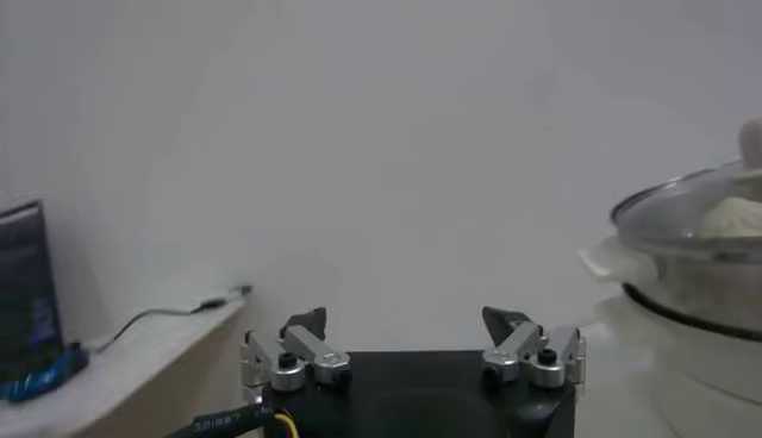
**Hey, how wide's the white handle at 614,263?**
Maybe 6.0 cm.

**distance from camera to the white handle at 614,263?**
Looks like 34.6 cm.

